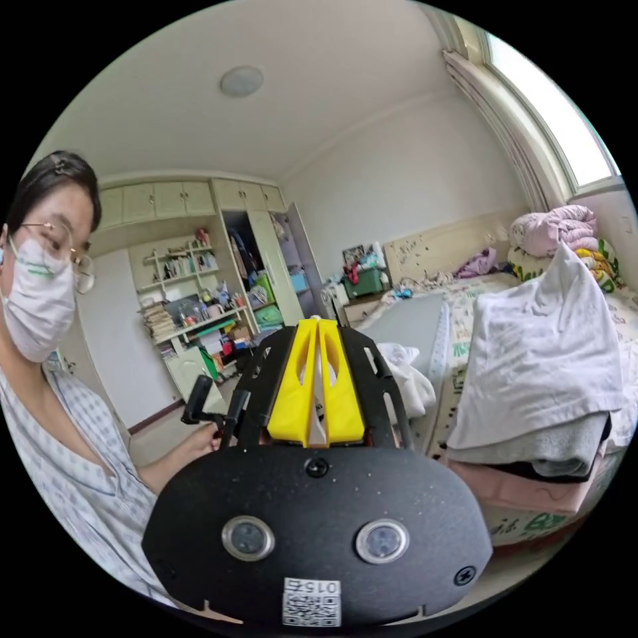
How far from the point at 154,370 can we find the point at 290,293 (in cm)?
209.6

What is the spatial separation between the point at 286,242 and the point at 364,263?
144.0 centimetres

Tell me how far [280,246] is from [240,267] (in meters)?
0.90

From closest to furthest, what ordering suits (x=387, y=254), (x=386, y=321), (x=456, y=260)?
(x=386, y=321) < (x=456, y=260) < (x=387, y=254)

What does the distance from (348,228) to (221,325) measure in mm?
2035

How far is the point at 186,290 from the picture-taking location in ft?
6.69

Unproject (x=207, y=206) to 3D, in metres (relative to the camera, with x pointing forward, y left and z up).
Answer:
(1.860, 1.396, 1.460)

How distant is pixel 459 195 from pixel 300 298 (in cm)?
263.0

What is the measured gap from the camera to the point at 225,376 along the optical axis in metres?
2.31

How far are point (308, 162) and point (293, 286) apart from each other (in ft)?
6.53

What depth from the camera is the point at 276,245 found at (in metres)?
2.57

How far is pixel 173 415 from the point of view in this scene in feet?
5.41

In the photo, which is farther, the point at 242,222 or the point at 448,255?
the point at 242,222

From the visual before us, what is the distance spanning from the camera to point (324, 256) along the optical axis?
269.1cm

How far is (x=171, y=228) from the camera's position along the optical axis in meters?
1.72

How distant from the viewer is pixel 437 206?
1610 mm

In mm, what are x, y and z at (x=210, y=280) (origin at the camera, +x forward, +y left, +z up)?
(2289, 1477, 563)

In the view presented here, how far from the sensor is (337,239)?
2485 mm

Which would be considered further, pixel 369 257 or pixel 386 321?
pixel 369 257

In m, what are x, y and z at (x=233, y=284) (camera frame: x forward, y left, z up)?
(2.185, 1.058, 0.465)

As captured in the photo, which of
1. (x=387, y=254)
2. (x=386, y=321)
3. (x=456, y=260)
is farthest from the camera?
(x=387, y=254)

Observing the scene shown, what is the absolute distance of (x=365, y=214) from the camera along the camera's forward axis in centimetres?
214.5

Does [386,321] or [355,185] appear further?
[355,185]
